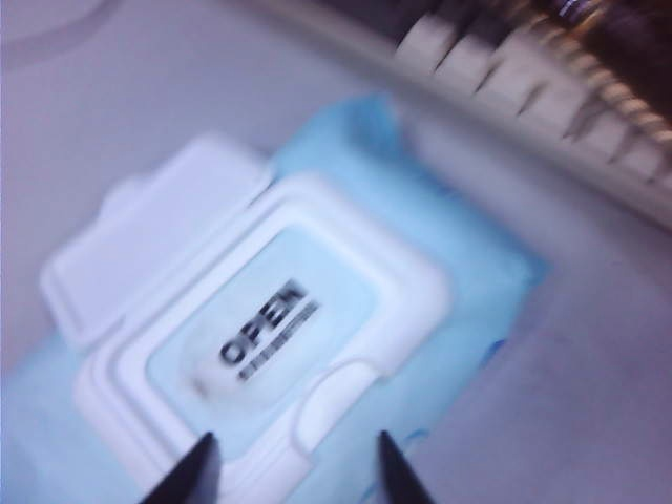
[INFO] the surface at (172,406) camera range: 15.0 cm
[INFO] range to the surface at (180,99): 26.5 cm
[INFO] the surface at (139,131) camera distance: 25.6 cm
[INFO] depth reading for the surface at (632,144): 22.4 cm
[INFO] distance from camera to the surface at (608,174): 23.0 cm
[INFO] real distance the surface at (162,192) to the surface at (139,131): 6.4 cm
